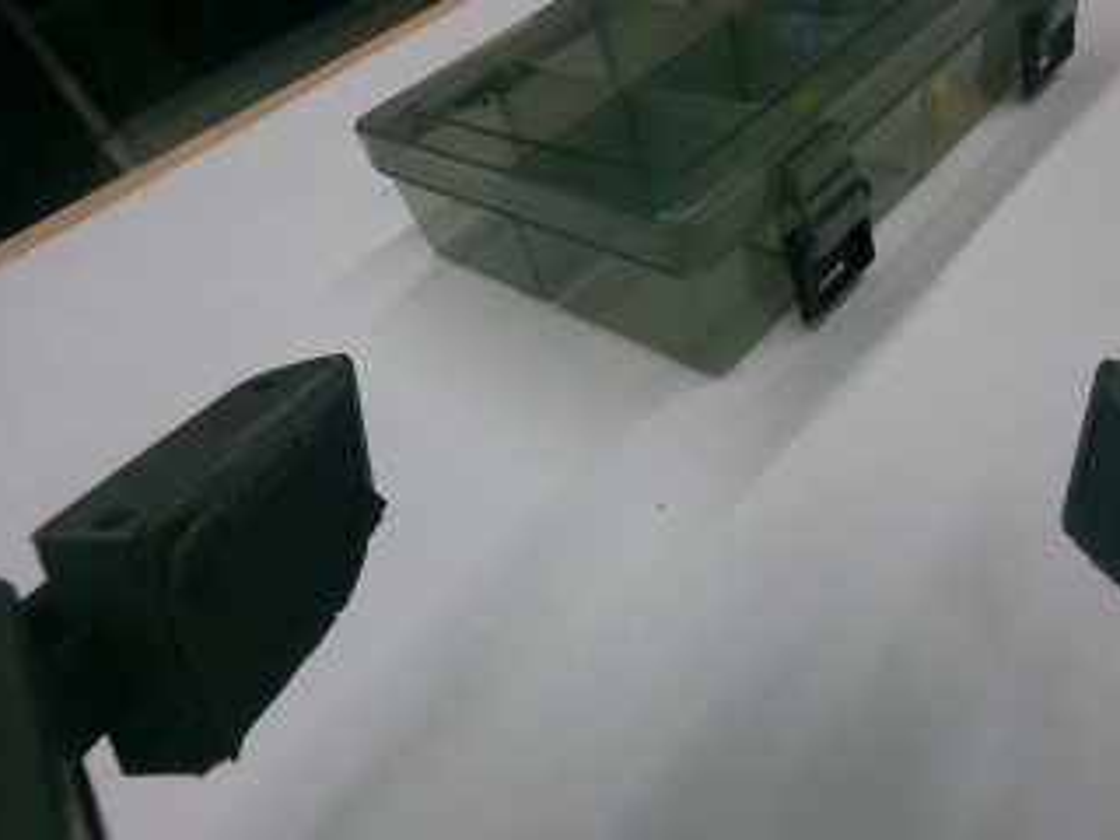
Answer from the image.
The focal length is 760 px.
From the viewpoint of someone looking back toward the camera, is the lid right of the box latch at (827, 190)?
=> yes
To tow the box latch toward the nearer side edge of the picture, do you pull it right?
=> yes
